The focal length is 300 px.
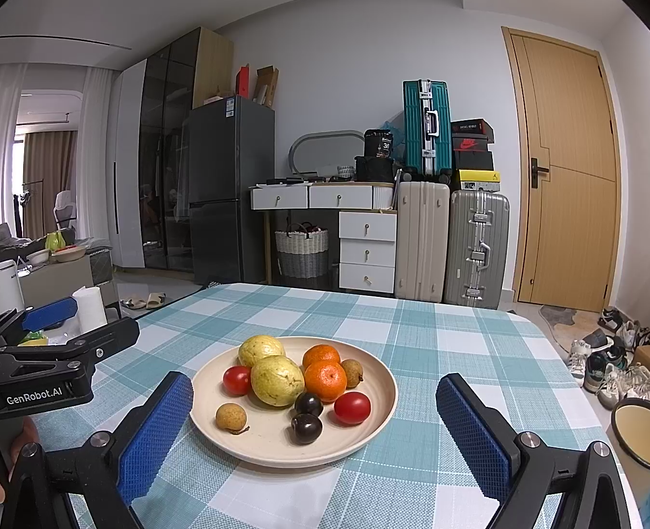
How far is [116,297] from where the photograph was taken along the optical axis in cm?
155.0

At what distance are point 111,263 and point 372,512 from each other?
78.85 inches

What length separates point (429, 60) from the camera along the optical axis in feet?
7.061

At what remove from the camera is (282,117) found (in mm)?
2608

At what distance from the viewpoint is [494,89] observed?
2.094m

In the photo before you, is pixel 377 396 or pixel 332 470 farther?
pixel 377 396

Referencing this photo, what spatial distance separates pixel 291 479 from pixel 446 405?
0.158 meters

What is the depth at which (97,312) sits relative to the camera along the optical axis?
0.536 m

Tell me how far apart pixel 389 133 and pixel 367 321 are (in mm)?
1774

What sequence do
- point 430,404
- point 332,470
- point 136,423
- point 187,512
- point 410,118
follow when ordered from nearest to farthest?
point 136,423 < point 187,512 < point 332,470 < point 430,404 < point 410,118

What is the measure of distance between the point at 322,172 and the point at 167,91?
1.938 m

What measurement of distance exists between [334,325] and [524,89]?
3.133 metres

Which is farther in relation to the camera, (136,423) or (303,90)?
(303,90)

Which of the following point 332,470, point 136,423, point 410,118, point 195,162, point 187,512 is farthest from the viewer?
point 195,162

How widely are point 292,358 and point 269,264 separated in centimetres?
216.0

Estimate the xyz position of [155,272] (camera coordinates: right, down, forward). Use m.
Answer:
(-2.030, 0.060, 3.134)

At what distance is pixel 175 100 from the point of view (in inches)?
94.96

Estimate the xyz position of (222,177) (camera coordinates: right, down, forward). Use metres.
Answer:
(-0.813, -0.712, 2.206)

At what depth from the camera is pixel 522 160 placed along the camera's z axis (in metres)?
2.216

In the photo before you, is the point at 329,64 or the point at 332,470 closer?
the point at 332,470

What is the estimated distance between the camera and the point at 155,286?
260.5cm

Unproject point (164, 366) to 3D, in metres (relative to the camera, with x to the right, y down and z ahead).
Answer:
(-0.206, 0.127, 0.323)

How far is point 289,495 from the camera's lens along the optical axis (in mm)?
165
